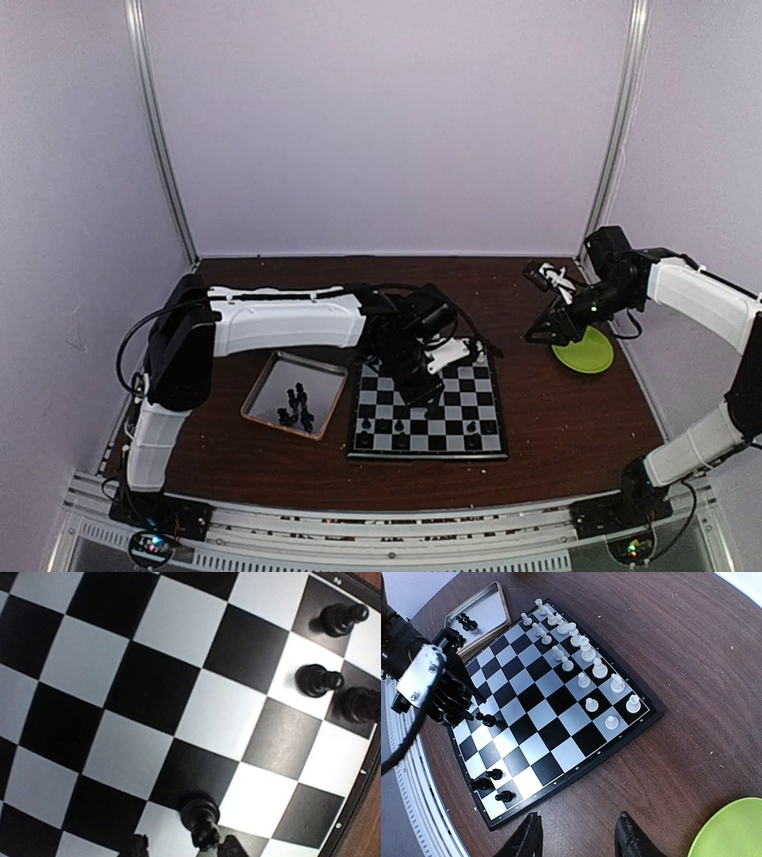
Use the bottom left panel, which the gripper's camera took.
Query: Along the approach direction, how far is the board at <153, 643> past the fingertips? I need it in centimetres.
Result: About 6.3 cm along the axis.
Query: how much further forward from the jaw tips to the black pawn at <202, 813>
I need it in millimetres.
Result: Around 26 mm forward.
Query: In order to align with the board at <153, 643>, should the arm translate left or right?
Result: The answer is left.
